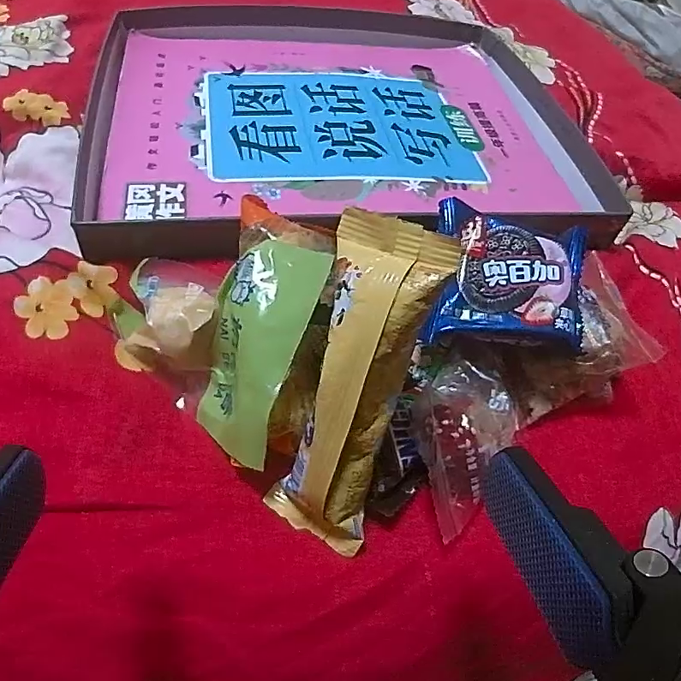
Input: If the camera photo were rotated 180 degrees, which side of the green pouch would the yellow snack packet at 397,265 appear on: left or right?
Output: left
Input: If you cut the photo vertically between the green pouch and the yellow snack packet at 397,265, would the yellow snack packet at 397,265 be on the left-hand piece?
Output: no
